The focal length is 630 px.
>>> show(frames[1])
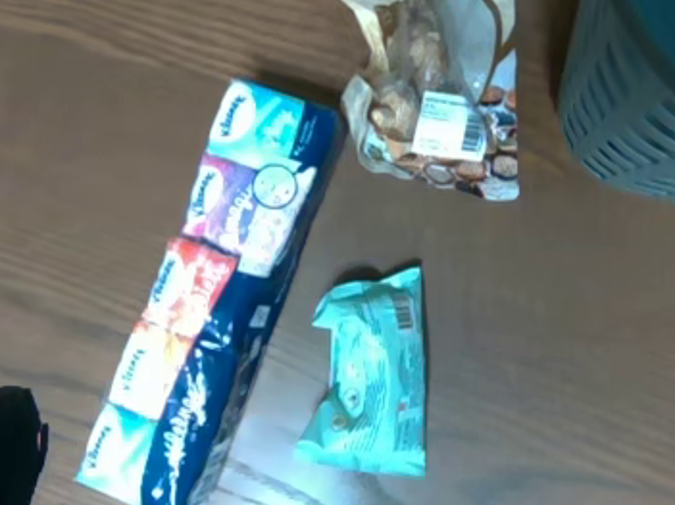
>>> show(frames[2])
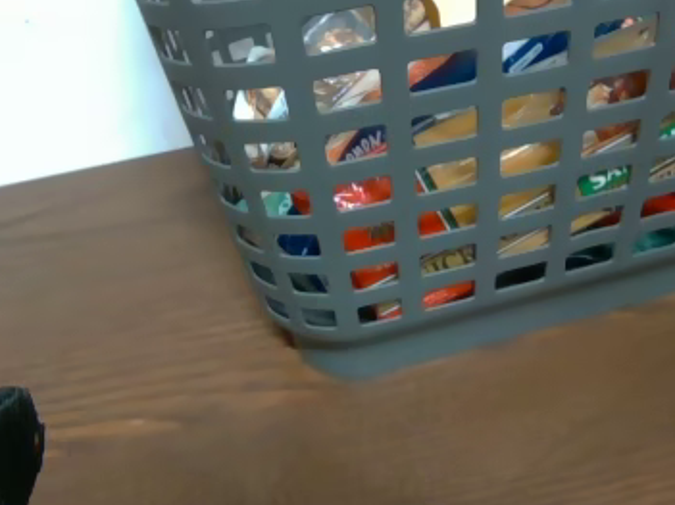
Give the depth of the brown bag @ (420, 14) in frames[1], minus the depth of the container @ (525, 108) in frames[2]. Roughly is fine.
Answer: 0.14 m
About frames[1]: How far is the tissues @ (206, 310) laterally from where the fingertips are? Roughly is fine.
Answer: 0.08 m to the left
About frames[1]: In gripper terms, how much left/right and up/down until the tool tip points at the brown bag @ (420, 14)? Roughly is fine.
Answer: 0.05 m to the right, then 0.01 m up
